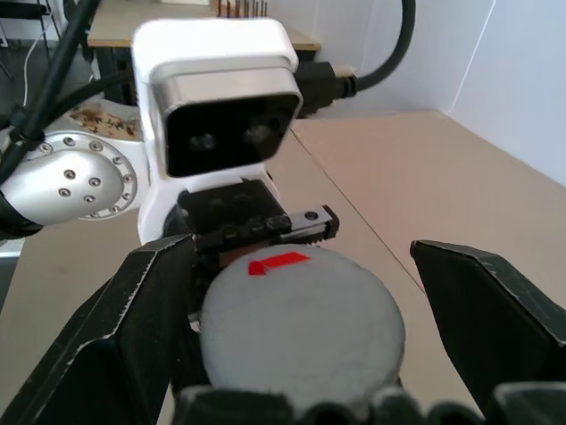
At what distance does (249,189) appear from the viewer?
0.471 feet

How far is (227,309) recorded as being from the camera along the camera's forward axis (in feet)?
0.28

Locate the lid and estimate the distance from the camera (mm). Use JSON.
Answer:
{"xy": [303, 330], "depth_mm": 82}

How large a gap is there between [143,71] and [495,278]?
0.320ft

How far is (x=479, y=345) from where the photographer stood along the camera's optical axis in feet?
0.24

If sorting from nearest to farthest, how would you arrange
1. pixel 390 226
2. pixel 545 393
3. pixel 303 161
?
1. pixel 545 393
2. pixel 390 226
3. pixel 303 161

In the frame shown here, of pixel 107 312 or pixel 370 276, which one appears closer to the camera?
pixel 107 312

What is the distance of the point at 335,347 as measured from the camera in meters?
0.08

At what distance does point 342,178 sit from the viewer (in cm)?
55.8

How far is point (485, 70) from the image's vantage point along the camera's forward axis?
2.459ft

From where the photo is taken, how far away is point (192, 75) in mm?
92

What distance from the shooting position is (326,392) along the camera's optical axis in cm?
7.1

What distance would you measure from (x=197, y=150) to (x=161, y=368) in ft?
0.22

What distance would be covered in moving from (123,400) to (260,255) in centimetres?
5.2

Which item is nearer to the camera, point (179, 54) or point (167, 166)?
point (179, 54)

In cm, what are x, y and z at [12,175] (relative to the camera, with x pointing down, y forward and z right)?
(-1.8, 16.6, -13.1)

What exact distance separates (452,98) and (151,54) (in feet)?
2.91

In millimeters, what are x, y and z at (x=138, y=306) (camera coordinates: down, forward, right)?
(17, 64, -27)
